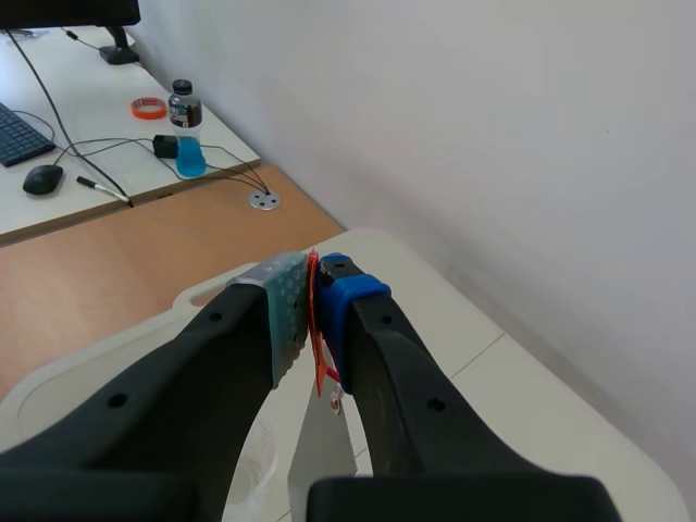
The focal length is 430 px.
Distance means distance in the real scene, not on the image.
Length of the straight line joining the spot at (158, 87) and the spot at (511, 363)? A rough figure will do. Somewhere around 127 centimetres.
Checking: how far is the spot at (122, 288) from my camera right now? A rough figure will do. Depth: 79 centimetres.
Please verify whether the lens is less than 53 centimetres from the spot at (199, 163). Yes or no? no
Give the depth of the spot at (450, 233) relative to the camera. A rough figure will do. 77 centimetres or so.
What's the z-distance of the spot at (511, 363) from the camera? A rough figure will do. 55 centimetres.
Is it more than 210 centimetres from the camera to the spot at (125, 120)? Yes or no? no
